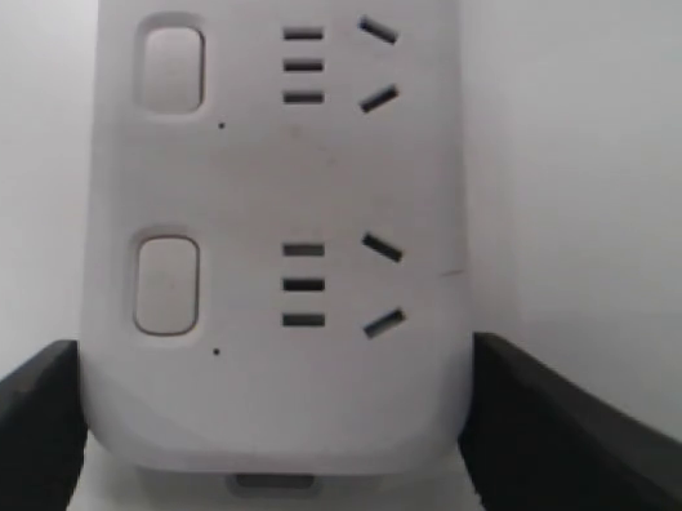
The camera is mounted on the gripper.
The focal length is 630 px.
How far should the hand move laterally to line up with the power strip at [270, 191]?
left by 0.001m
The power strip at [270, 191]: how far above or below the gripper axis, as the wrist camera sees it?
up by 0.040m
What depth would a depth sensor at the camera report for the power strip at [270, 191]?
approx. 0.114m
